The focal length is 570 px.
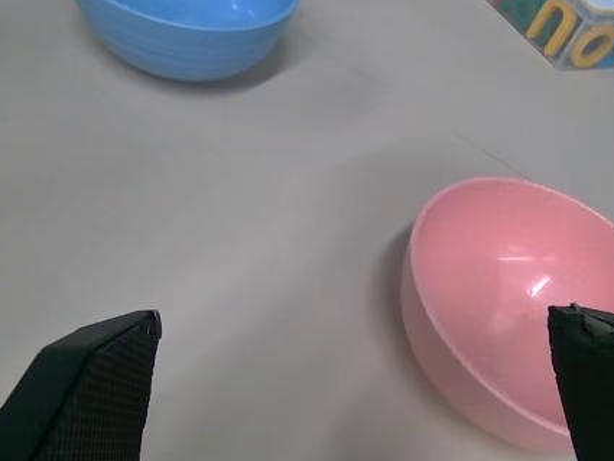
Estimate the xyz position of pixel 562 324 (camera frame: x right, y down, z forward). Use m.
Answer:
(0.044, 0.016, 0.097)

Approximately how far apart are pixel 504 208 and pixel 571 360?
0.205 meters

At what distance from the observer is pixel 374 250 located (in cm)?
29.9

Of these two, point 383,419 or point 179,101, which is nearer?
point 383,419

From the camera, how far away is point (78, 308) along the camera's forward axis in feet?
0.765

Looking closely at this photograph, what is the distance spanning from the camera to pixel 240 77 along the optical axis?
0.370m

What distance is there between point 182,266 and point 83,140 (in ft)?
0.304

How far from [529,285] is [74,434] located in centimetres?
26.6

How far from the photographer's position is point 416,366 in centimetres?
25.8

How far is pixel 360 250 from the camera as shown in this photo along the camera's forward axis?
297mm

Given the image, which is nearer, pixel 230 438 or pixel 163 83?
pixel 230 438

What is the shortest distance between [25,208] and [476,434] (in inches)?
8.90

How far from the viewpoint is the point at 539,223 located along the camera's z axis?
0.951 ft

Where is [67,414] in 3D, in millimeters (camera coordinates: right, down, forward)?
(-28, 21, 65)

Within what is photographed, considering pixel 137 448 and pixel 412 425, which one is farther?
pixel 412 425

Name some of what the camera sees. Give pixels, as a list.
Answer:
- pink bowl (536, 305)

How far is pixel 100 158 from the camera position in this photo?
0.291 m

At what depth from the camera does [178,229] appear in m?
0.275
